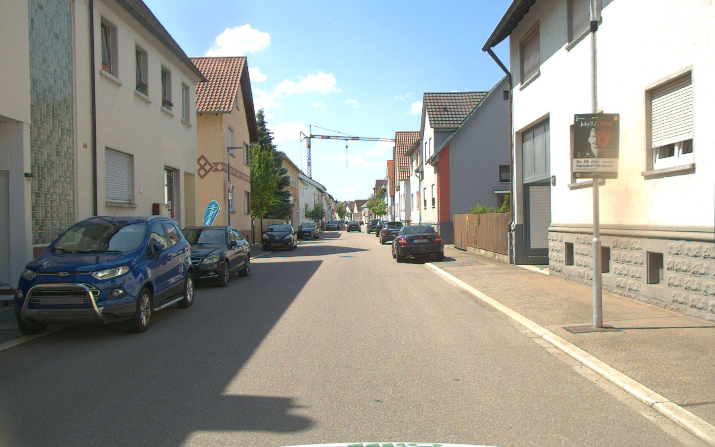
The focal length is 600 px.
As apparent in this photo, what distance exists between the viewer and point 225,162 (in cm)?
2925

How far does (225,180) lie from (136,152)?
11.8 m

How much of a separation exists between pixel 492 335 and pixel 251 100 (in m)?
30.2

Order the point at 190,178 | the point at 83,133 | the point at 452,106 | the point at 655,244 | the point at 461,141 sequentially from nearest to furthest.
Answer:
the point at 655,244, the point at 83,133, the point at 190,178, the point at 461,141, the point at 452,106

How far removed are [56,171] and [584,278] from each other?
11.5 m

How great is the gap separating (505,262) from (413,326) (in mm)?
11745

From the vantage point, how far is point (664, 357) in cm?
643

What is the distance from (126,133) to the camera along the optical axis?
16464 mm

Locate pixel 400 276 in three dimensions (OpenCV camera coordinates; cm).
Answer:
(102, 150, 1666)

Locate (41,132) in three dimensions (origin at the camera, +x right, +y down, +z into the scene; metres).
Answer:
(-6.50, -1.67, 12.12)

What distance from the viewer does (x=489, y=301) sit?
1154cm

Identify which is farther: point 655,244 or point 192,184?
point 192,184

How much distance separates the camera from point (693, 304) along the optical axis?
346 inches

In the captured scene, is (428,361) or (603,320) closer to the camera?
(428,361)

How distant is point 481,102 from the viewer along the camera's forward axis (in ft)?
115

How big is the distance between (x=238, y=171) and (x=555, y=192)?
71.3 feet

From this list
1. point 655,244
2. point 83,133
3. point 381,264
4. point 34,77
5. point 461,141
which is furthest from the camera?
point 461,141

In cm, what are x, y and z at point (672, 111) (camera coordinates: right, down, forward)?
(496, -165, 965)

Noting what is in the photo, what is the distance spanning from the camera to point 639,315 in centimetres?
893

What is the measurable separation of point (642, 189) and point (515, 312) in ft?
10.4

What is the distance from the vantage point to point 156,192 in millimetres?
18779

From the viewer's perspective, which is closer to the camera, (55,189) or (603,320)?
(603,320)

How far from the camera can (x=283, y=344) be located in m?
7.58
